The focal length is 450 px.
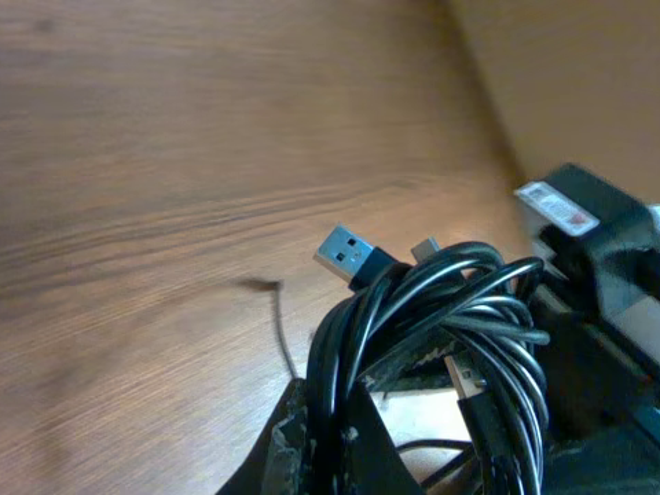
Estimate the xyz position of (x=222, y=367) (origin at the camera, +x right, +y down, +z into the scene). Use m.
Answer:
(-0.078, 0.087, 0.324)

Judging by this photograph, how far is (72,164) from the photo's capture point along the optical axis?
0.29 m

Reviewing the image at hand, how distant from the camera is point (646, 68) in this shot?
0.72 meters

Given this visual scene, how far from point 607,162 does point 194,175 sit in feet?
2.47

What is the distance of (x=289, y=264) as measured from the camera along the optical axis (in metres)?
0.40

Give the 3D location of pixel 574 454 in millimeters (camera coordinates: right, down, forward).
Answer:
(80, 68, 144)

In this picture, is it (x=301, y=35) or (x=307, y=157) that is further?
(x=301, y=35)

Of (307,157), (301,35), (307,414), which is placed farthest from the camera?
(301,35)

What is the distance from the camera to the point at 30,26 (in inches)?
11.91

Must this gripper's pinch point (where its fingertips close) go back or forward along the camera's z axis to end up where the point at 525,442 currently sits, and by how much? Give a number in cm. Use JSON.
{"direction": "forward", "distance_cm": 2.3}

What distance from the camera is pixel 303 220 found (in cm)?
42.3

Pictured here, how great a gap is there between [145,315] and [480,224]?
1.728 ft

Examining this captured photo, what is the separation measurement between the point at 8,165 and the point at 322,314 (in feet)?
0.83

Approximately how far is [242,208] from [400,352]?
0.29 meters

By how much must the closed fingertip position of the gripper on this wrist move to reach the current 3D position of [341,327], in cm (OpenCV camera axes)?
(0.1, -1.6, 0.3)

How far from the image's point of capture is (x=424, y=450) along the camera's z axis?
0.45m

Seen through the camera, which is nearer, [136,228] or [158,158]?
[136,228]

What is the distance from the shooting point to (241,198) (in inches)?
14.99

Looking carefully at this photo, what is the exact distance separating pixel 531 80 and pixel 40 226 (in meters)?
0.85

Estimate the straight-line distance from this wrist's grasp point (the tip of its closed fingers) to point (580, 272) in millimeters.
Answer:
108

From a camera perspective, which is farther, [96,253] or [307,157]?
[307,157]

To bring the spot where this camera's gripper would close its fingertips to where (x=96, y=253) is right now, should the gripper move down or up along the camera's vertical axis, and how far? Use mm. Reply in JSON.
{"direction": "up", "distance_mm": 30}

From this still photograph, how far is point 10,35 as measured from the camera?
0.29 m

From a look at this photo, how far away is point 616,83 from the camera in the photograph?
2.462 feet

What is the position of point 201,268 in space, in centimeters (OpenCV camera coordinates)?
(-9.6, 1.6, 33.6)

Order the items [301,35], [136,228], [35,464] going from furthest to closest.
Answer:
[301,35] → [136,228] → [35,464]

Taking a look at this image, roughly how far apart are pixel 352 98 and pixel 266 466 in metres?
0.53
